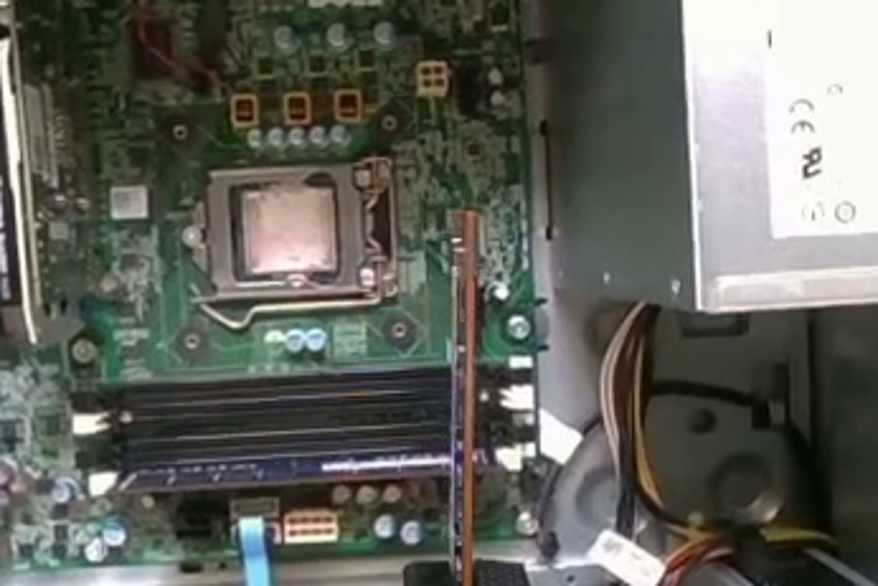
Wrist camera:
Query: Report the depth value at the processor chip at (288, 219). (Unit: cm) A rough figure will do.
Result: Around 36 cm.
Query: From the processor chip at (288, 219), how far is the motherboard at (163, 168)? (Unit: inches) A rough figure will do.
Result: Around 2 in.
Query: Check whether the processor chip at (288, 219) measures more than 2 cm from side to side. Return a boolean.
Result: True
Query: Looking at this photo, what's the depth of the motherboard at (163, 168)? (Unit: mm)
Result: Around 361 mm.
